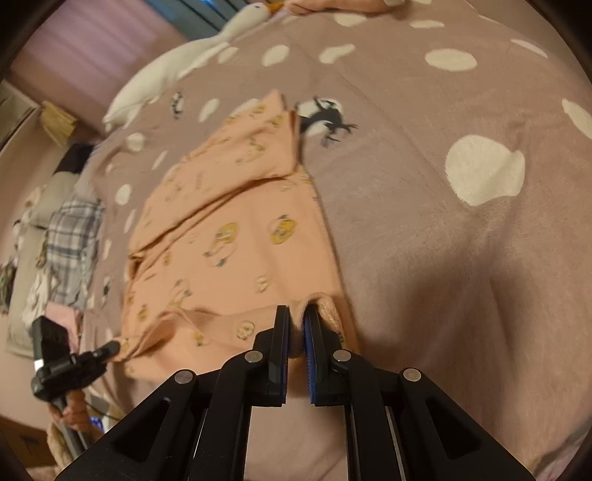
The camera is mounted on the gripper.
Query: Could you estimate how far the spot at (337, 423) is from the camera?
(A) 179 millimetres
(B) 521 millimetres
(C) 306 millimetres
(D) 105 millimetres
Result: D
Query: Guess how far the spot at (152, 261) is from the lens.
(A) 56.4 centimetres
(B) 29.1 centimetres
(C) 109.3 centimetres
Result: B
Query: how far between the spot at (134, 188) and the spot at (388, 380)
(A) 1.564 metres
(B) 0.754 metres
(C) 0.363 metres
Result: B
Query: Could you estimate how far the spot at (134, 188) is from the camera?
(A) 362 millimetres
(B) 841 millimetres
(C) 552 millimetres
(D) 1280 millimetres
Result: C
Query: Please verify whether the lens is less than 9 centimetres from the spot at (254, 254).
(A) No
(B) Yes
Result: A
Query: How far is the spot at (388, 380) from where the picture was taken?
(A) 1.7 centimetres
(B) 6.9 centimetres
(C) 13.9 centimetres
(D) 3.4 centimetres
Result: B
